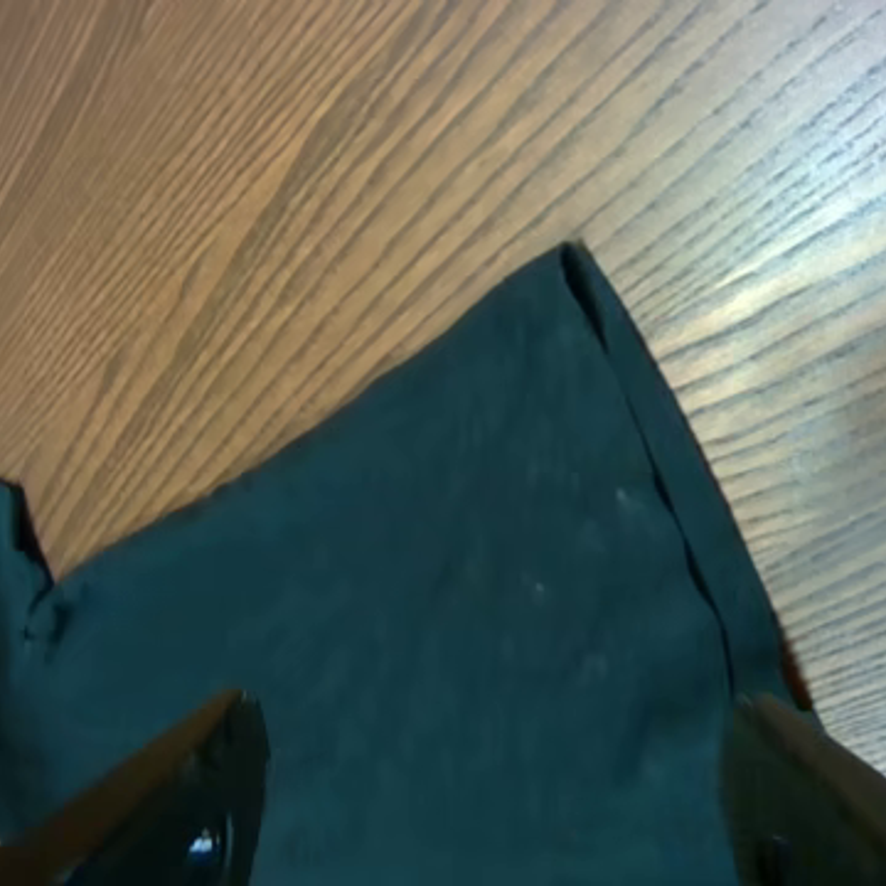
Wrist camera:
left or right for the cloth seen at (461, 582)
1: left 2: right
-> 1: left
What forward distance along the approach axis separates the fingertips from the cloth seen at (461, 582)?
1: 769 millimetres 2: 163 millimetres 3: 75 millimetres 4: 354 millimetres
-> 2: 163 millimetres
